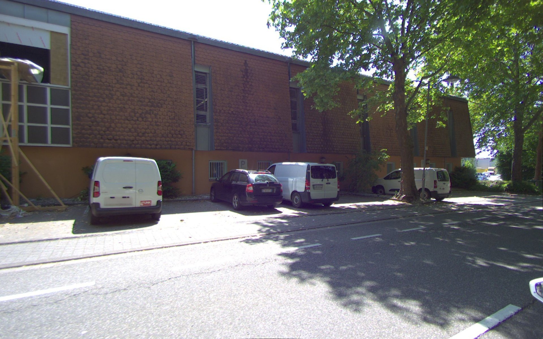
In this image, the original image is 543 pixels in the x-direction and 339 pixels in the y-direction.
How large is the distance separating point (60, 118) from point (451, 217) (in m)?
15.0

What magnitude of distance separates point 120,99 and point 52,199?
4.63 m

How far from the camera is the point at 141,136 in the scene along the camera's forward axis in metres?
11.9

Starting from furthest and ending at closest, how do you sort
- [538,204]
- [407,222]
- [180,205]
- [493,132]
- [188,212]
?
[493,132]
[538,204]
[180,205]
[188,212]
[407,222]

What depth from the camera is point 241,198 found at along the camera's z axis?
1003 cm

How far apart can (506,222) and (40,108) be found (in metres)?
16.6

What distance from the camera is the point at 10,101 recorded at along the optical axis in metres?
8.70

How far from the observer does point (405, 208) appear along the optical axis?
11459 millimetres

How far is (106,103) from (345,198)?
12.1 meters

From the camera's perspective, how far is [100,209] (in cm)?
716

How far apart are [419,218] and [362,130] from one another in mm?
11591

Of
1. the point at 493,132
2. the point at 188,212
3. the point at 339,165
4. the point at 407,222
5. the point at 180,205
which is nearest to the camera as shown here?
the point at 407,222

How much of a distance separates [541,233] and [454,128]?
2171 centimetres

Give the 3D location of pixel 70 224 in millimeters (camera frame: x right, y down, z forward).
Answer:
(-5466, 1382, 7508)

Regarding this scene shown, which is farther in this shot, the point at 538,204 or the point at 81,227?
the point at 538,204

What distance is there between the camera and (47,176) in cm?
1099

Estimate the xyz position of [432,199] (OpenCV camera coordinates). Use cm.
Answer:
(798, 135, 1402)

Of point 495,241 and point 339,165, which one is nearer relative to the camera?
point 495,241

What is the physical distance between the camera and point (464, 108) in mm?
26726

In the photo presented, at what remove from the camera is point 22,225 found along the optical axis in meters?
7.42

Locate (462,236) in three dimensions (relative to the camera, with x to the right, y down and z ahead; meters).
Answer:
(4.57, 1.51, 6.73)

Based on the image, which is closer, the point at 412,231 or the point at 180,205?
the point at 412,231

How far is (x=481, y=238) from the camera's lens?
644 centimetres
